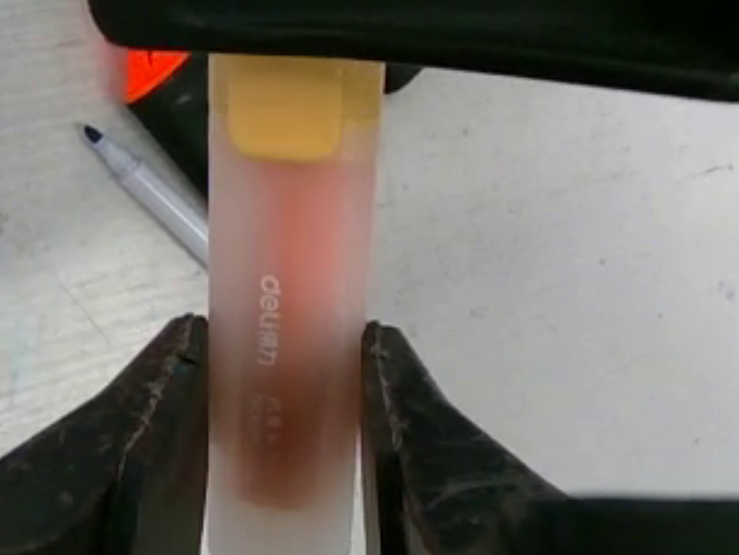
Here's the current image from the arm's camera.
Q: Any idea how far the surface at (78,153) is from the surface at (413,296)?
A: Approximately 12.6 cm.
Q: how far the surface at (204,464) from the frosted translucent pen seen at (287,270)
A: Approximately 3.1 cm.
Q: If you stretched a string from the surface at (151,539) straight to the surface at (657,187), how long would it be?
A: Approximately 33.9 cm.
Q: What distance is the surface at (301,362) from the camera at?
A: Approximately 13.7 cm.
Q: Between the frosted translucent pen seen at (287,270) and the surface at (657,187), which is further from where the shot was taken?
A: The surface at (657,187).
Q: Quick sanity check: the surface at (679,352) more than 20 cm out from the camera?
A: Yes.
